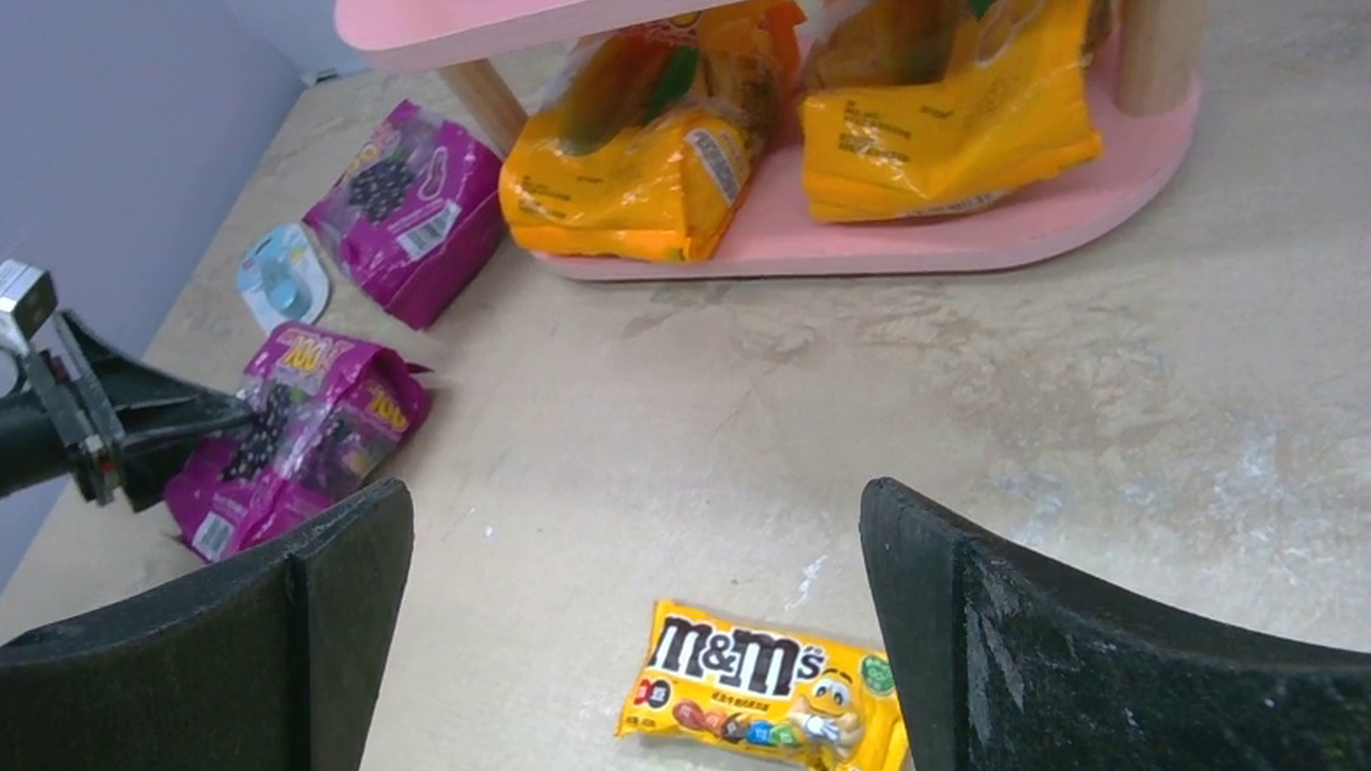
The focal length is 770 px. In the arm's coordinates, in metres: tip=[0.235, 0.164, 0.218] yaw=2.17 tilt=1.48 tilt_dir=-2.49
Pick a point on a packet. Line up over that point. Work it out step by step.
Packet: pixel (637, 152)
Where the gripper would land: (848, 694)
Error right in the image ≈ -0.062 m
Error up in the image ≈ 0.278 m
Image right, in the arm's axes = (cos(yaw), sin(yaw)) = (cos(2.17), sin(2.17)) = (-0.564, 0.826)
Image up, in the arm's axes = (-sin(yaw), cos(yaw)) = (-0.826, -0.564)
Move = error right * image right + error up * image up = -0.062 * (-0.564, 0.826) + 0.278 * (-0.826, -0.564) = (-0.195, -0.208) m
New position = tip + move = (0.235, 0.164) + (-0.195, -0.208) = (0.040, -0.044) m
Length of the move = sqrt((-0.195)^2 + (-0.208)^2) = 0.285 m
Lined up before moving (within 0.02 m)? 0.285 >= 0.02, so no
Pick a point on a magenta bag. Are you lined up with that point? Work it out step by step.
Magenta bag: pixel (403, 222)
Where the gripper would land: (848, 694)
Error right in the image ≈ -0.242 m
Error up in the image ≈ 0.316 m
Image right, in the arm's axes = (cos(yaw), sin(yaw)) = (cos(2.17), sin(2.17)) = (-0.564, 0.826)
Image up, in the arm's axes = (-sin(yaw), cos(yaw)) = (-0.826, -0.564)
Move = error right * image right + error up * image up = -0.242 * (-0.564, 0.826) + 0.316 * (-0.826, -0.564) = (-0.125, -0.378) m
New position = tip + move = (0.235, 0.164) + (-0.125, -0.378) = (0.110, -0.214) m
Length of the move = sqrt((-0.125)^2 + (-0.378)^2) = 0.398 m
Lined up (within 0.02 m)? 0.398 >= 0.02, so no
